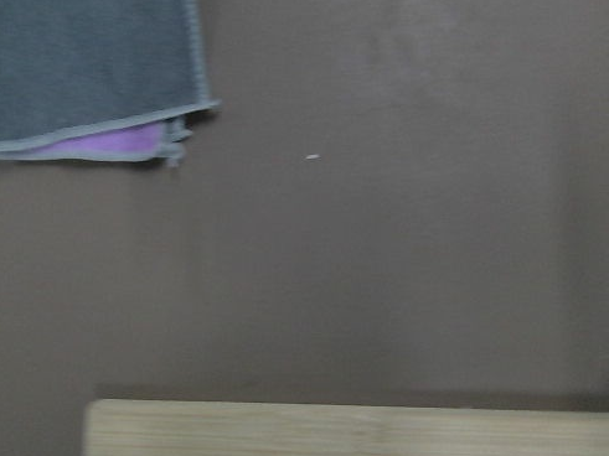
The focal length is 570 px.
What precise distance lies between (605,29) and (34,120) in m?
0.308

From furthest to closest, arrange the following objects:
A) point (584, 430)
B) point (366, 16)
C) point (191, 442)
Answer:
point (366, 16)
point (191, 442)
point (584, 430)

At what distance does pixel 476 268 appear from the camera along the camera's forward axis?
11.43 inches

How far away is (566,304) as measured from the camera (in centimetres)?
28.3

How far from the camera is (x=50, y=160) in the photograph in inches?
12.89

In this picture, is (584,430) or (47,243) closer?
(584,430)

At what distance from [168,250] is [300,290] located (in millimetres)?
76

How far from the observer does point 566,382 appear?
279 mm

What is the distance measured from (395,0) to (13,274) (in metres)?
0.261

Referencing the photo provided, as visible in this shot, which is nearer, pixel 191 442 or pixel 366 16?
pixel 191 442

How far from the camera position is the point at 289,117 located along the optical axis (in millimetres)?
312

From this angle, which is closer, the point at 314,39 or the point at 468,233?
the point at 468,233

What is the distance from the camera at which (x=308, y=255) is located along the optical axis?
301 millimetres

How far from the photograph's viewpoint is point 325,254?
300mm

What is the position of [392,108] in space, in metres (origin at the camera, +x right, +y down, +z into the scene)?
(0.046, -0.062, 0.306)

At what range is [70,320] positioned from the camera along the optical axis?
0.313 m

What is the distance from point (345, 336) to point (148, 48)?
7.62 inches

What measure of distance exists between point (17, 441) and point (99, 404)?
62mm

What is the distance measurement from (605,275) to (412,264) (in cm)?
9.1

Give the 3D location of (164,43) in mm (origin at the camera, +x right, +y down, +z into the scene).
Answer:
(-79, -104, 324)

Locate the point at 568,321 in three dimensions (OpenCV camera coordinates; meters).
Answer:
(0.127, 0.045, 0.282)

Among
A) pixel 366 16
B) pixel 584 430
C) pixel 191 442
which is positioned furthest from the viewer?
pixel 366 16

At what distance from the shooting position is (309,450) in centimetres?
27.3
